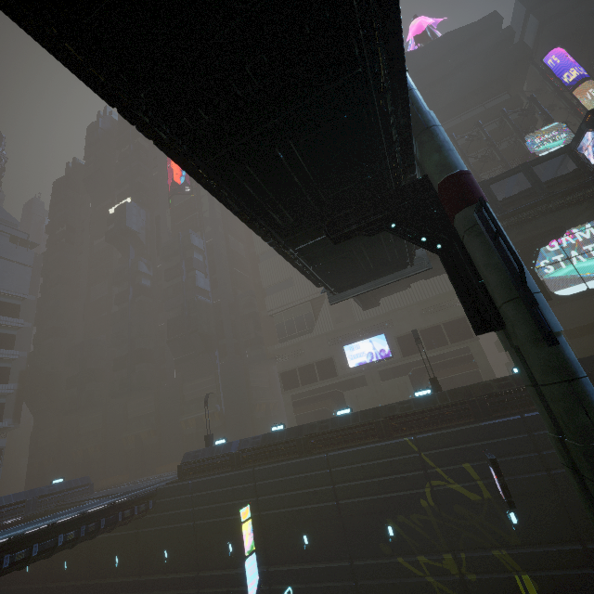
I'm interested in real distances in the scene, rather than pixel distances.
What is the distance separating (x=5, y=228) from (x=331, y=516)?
80200 millimetres

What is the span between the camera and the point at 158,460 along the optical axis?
143 ft

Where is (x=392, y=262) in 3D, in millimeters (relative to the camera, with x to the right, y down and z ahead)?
(4567, -1671, 14258)

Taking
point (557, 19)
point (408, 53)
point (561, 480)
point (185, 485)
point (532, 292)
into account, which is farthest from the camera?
point (408, 53)

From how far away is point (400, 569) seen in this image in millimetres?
17016

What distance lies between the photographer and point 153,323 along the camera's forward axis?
5200 centimetres

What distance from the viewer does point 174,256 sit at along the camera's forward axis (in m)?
51.2

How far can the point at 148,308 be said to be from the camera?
51.3m

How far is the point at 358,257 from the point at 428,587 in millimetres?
18544

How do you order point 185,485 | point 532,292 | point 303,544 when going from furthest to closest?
1. point 185,485
2. point 303,544
3. point 532,292

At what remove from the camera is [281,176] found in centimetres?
795

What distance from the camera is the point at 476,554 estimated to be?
15906 millimetres

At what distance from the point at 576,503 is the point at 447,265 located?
54.3ft

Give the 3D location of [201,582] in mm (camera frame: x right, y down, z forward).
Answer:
(-6867, 20600, 21438)

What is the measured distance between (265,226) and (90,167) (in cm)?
8461

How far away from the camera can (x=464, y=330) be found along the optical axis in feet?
107

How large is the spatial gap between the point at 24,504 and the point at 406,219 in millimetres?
41333

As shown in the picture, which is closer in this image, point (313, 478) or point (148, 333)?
point (313, 478)

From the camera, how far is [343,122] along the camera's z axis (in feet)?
22.5

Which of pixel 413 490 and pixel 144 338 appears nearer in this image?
pixel 413 490

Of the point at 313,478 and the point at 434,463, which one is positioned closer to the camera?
the point at 434,463

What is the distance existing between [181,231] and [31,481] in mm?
52489

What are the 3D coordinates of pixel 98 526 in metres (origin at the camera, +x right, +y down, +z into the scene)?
(-13.71, 15.89, 20.55)
